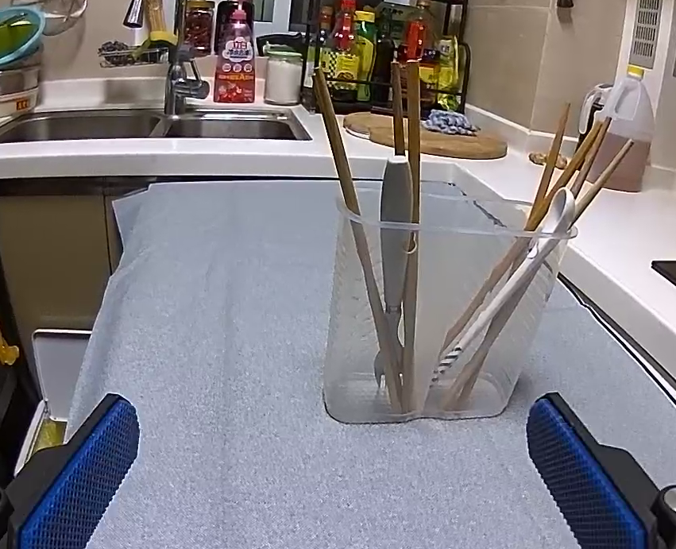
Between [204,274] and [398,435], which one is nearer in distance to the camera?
[398,435]

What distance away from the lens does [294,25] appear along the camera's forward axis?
1.248 m

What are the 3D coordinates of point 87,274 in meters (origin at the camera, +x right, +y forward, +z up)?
(-0.436, 0.772, -0.003)

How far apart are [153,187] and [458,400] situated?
1.857 feet

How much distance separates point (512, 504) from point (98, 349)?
342 mm

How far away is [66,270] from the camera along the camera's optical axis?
760 mm

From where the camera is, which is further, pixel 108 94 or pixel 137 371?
pixel 108 94

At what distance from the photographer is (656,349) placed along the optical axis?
1.292 ft

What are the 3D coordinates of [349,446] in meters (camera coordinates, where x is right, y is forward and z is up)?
(0.008, 0.313, -0.115)

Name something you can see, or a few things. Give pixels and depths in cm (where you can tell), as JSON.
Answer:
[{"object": "grey-handled utensil", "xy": [395, 219], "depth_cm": 26.3}, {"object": "white-handled utensil", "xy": [508, 291], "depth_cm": 30.3}, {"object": "clear plastic utensil holder", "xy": [444, 369]}]

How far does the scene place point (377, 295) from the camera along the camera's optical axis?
29.1 cm

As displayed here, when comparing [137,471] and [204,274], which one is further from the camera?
[204,274]

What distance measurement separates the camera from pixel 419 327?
12.03 inches

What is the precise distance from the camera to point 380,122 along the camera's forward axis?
99.1 cm

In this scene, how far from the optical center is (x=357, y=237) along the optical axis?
268 mm

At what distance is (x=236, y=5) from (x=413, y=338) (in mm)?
1109

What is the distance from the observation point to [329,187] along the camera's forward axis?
0.759m

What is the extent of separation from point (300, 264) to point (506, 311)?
26.8 centimetres
